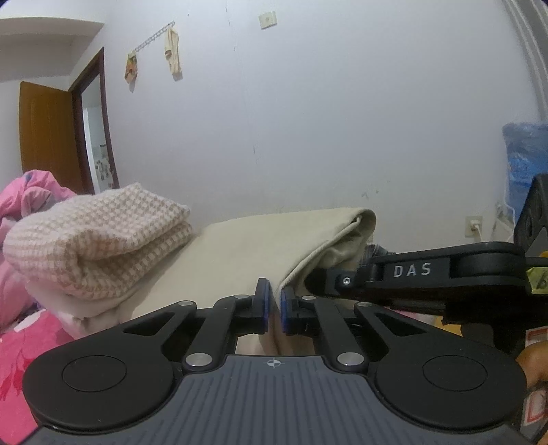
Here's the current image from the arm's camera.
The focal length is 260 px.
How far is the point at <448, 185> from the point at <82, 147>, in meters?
2.96 meters.
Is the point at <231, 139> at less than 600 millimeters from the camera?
No.
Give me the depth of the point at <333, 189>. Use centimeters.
108 centimeters.
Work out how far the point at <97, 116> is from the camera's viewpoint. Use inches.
73 inches.
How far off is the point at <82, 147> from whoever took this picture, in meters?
1.98 meters.
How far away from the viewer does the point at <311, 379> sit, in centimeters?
5 centimeters.
